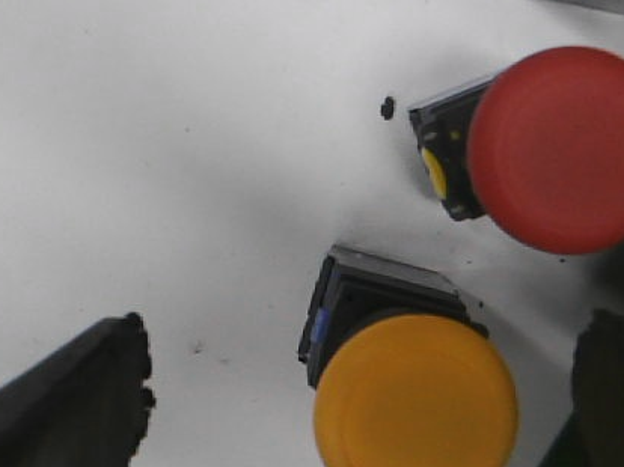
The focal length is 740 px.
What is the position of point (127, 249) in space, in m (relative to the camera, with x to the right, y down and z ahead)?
(-0.050, 0.004, 0.206)

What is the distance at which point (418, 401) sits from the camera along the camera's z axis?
0.444ft

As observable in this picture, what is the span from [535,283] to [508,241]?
1.5 cm

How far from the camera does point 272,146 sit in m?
0.203

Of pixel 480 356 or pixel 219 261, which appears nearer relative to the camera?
pixel 480 356

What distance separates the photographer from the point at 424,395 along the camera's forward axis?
0.443 ft

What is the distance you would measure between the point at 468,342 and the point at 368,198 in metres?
0.078

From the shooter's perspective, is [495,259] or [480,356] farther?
[495,259]

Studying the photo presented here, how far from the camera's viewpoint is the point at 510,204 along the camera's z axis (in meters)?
0.132

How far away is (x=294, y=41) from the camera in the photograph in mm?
199

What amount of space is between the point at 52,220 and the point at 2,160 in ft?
0.066

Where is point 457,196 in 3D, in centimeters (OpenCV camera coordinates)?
(3.3, -0.8, 16.8)

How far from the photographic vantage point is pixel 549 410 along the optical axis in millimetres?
216

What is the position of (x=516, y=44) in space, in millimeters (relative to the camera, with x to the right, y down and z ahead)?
(57, -53, 200)

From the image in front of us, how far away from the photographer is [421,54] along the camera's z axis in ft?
0.657

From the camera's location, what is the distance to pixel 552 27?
20.0 centimetres

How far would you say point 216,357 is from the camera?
0.694 ft

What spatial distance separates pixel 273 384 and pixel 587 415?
116mm

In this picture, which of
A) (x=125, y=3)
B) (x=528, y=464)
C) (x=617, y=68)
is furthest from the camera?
(x=528, y=464)

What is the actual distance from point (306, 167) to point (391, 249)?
0.109ft

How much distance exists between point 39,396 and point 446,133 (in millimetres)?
106

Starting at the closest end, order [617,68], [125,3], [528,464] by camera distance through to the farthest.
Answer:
[617,68]
[125,3]
[528,464]

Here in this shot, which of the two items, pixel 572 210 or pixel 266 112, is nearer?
pixel 572 210
